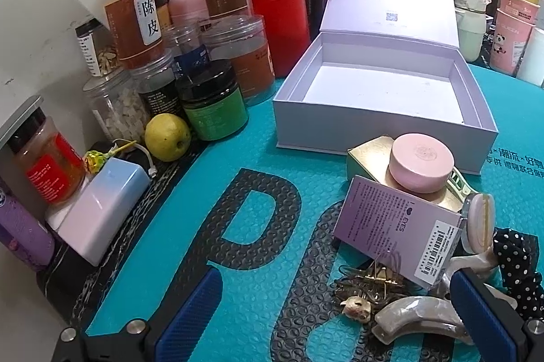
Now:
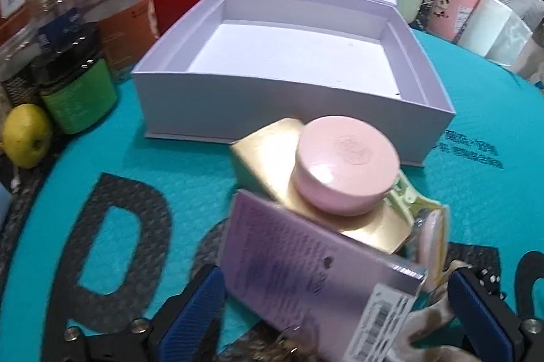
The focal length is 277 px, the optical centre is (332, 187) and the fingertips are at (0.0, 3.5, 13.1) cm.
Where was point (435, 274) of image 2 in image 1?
[481, 241]
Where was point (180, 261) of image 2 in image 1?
[307, 225]
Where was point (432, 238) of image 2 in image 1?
[476, 209]
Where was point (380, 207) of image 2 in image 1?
[443, 190]
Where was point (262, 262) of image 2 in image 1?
[369, 216]
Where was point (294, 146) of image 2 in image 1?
[389, 152]
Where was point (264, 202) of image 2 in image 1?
[372, 181]
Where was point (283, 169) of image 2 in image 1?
[381, 166]
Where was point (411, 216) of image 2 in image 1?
[466, 203]
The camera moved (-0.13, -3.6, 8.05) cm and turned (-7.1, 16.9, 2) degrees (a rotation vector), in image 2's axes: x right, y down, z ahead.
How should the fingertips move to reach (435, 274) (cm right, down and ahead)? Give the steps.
Match in image 1: (481, 241)
Lens distortion: large, but it has little effect on this depth
Without the rotation = (481, 241) rotated by (7.1, -16.9, -2) degrees = (387, 199)
Disparity in y = 199 - 274 = -75 px
Pixels from centre = 199 - 187 = 12 px
Depth = (focal length * move down - pixels from centre * move ahead) / disparity = (277 * (-3.6) - 12 * 8.05) / (-75) = (-997.2 - 96.6) / (-75) = -1093.8 / (-75) = 14.6 cm
Right of the camera: about 5.8 cm
Down from the camera: about 4.9 cm
From the fingertips = (right, down, depth) - fingertips = (5.8, 4.9, 14.6) - (0.0, 3.5, 13.1) = (5.8, 1.4, 1.5) cm
If I closed now, would that point be between the fingertips? no
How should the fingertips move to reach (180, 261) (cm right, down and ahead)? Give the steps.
Match in image 1: (307, 225)
Lens distortion: too large to triangulate
Estimated depth: about 13.7 cm
Right of the camera: about -8.7 cm
Down from the camera: about 4.2 cm
From the fingertips = (right, down, depth) - fingertips = (-8.7, 4.2, 13.7) - (0.0, 3.5, 13.1) = (-8.7, 0.7, 0.6) cm
If I closed now, would that point be between the fingertips? no
